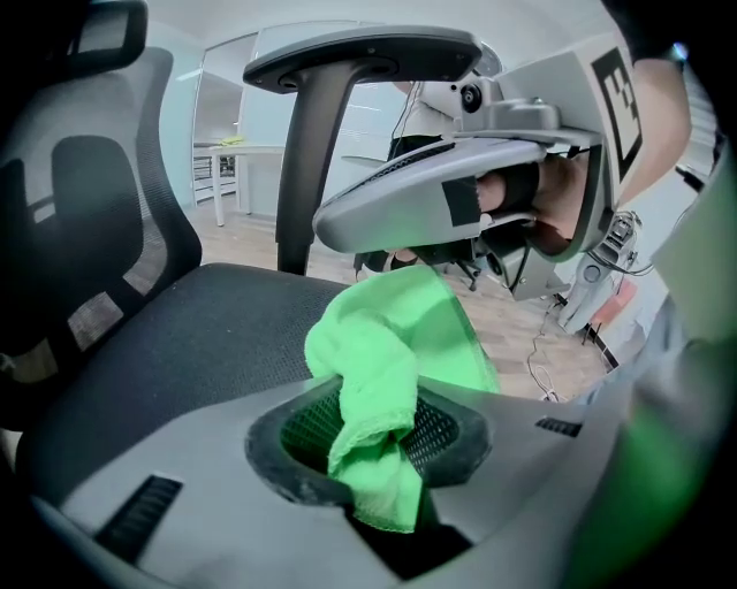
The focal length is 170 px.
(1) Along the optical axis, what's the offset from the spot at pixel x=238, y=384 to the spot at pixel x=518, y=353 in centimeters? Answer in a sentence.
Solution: Compared with the spot at pixel x=238, y=384, the spot at pixel x=518, y=353 is farther from the lens by 95.6 centimeters.
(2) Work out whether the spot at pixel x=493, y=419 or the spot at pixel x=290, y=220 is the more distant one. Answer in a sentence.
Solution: Given the spot at pixel x=493, y=419 and the spot at pixel x=290, y=220, the farther one from the lens is the spot at pixel x=290, y=220.
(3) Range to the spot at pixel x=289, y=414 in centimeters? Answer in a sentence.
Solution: The z-distance from the camera to the spot at pixel x=289, y=414 is 6.2 centimeters.
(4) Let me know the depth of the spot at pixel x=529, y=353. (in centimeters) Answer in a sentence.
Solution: From where the picture was taken, the spot at pixel x=529, y=353 is about 107.4 centimeters away.
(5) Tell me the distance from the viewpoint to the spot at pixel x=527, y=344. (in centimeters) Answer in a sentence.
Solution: The photo places the spot at pixel x=527, y=344 at a depth of 114.5 centimeters.
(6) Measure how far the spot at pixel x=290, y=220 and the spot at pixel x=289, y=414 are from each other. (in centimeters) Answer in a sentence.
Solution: The real-world distance between the spot at pixel x=290, y=220 and the spot at pixel x=289, y=414 is approximately 22.2 centimeters.
